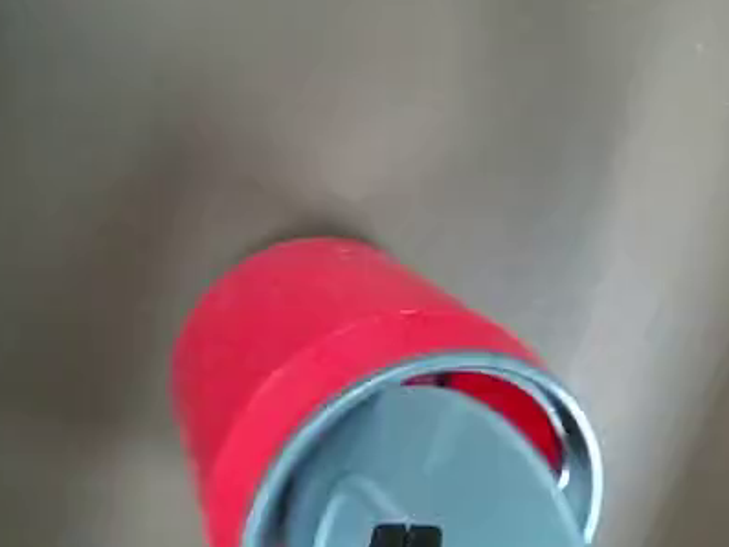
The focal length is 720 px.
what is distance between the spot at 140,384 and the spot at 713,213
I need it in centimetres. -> The 3D distance between the spot at 140,384 and the spot at 713,213 comes to 45.1cm.
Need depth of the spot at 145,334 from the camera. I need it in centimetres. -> The estimated depth of the spot at 145,334 from the camera is 44.3cm.
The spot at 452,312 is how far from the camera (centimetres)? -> The camera depth at the spot at 452,312 is 31.3cm.
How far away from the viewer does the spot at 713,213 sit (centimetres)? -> Measured from the camera, the spot at 713,213 is 56.0cm away.
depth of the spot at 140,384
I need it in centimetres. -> The spot at 140,384 appears at a camera distance of 44.8cm.
